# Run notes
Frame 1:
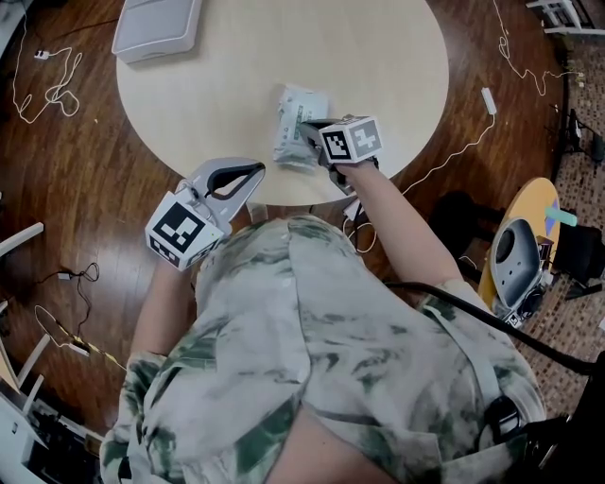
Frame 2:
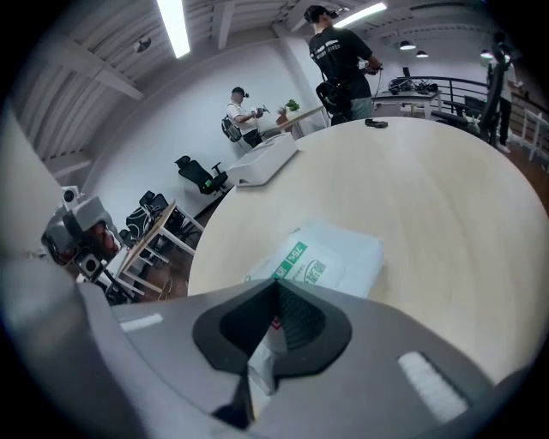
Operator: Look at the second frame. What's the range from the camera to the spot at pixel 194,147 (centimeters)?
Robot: 199
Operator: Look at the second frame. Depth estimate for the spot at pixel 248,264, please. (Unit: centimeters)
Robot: 22
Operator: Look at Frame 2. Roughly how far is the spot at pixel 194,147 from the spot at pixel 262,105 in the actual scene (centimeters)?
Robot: 156
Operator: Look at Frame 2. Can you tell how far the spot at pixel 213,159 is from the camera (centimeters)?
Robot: 225
